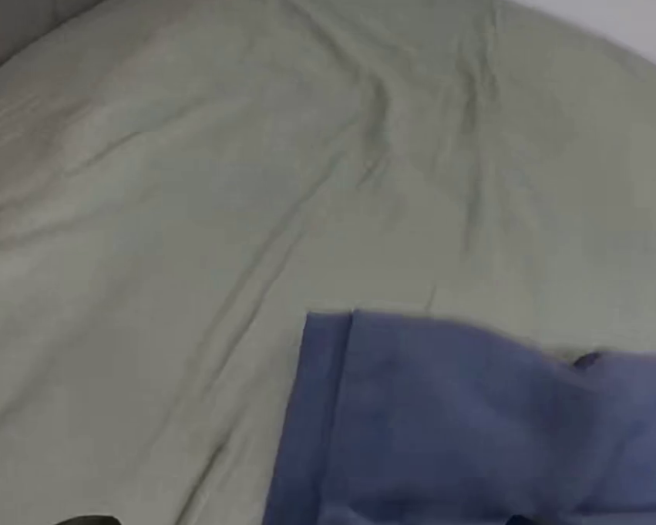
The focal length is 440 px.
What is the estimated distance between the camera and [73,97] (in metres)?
0.343

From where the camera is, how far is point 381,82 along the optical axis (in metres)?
0.398

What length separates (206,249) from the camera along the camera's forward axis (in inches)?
9.13

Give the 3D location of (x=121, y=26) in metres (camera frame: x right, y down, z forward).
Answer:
(-0.258, -0.314, 0.480)

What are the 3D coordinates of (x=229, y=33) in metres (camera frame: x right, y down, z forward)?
(-0.109, -0.266, 0.457)

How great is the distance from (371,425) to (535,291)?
140mm

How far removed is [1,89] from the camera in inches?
14.40

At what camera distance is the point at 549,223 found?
0.290 metres

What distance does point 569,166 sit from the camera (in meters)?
0.354

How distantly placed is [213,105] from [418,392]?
0.905ft

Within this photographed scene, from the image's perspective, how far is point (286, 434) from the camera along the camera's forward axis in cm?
16.7

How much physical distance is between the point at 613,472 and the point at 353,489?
4.77 inches

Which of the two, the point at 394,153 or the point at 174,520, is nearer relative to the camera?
the point at 174,520

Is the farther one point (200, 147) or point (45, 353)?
point (200, 147)

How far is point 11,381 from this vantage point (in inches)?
6.46

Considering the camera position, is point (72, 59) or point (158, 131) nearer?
point (158, 131)

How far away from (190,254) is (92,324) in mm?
64

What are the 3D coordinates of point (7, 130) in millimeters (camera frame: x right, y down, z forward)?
(-272, -125, 305)

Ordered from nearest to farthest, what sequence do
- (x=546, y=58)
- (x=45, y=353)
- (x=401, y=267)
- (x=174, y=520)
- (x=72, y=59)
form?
1. (x=174, y=520)
2. (x=45, y=353)
3. (x=401, y=267)
4. (x=72, y=59)
5. (x=546, y=58)

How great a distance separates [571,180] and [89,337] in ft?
1.215

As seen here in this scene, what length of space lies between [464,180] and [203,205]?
0.181m

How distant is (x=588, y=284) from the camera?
256 millimetres

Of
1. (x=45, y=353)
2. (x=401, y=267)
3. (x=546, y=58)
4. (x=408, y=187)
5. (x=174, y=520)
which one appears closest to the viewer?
(x=174, y=520)
